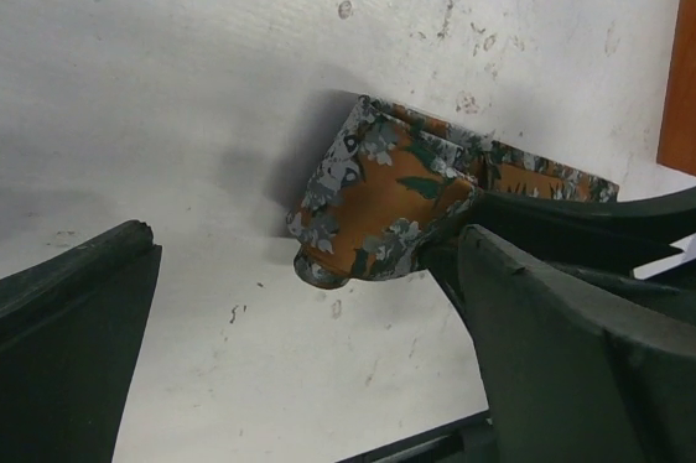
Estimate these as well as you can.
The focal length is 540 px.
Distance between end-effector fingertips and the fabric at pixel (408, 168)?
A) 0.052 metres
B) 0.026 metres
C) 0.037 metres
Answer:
A
